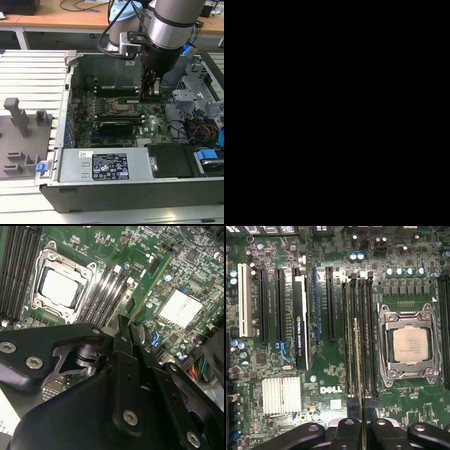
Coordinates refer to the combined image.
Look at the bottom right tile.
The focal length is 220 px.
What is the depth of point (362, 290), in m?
0.272
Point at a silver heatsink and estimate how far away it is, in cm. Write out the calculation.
Position in the image: (282, 395)
Edges: (262, 396), (300, 394)
Apparent span = √((300 - 262)² + (396 - 394)²) = 38 px
Physical span ≈ 4.3 cm
Distance = focal length × physical span / apparent span = 220 × 4.3 / 38 = 24.9 cm
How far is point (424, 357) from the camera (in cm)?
27.0
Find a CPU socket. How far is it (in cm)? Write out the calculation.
Position in the image: (409, 345)
Edges: (406, 311), (411, 377)
Apparent span = √((411 - 406)² + (377 - 311)²) = 66 px
Physical span ≈ 8.2 cm
Distance = focal length × physical span / apparent span = 220 × 8.2 / 66 = 27.3 cm
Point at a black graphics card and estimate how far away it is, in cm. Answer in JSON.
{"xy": [301, 321], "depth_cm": 20.1}
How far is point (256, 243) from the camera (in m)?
0.270
